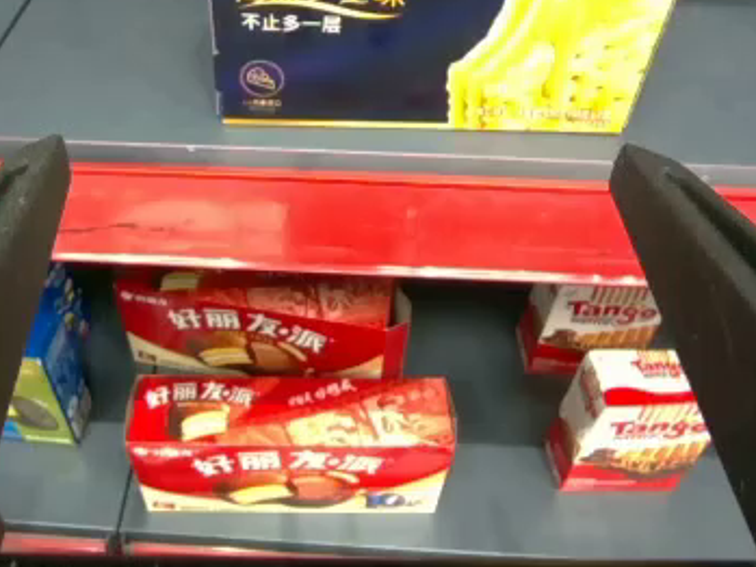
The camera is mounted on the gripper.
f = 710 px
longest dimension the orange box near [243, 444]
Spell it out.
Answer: twenty-one centimetres
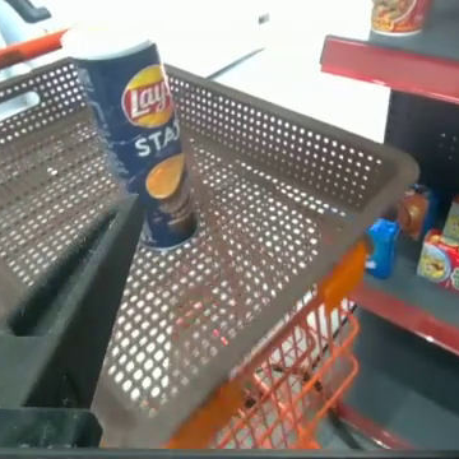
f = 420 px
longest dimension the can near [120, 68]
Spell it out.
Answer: twenty centimetres
